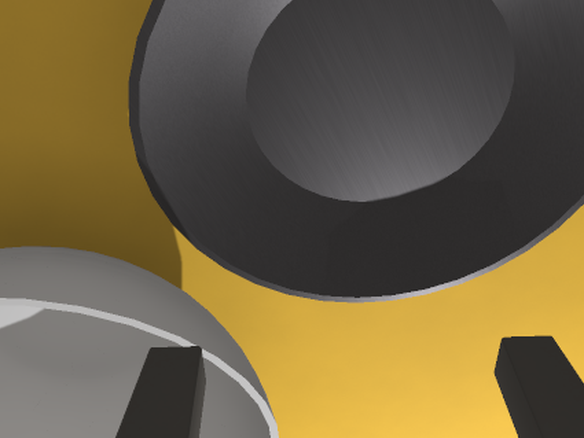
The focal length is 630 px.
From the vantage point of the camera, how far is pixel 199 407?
10.5 centimetres

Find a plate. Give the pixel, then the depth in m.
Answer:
(389, 87), 0.210 m

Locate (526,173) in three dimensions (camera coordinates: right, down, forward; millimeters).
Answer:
(84, -16, 227)

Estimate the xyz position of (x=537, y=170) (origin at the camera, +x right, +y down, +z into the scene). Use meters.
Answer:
(0.088, -0.017, 0.225)

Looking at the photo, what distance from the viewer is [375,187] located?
9.36 inches

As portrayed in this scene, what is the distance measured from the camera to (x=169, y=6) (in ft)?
0.554

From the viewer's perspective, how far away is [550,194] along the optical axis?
22.5 cm

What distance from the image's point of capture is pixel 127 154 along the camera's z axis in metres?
0.226

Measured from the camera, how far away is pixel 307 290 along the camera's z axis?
24.3 cm

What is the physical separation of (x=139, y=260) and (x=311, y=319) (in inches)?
3.28

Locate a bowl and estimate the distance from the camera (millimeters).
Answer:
[2,389], 294 millimeters

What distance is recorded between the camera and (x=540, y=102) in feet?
0.698

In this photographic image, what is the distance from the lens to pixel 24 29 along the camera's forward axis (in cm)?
19.4
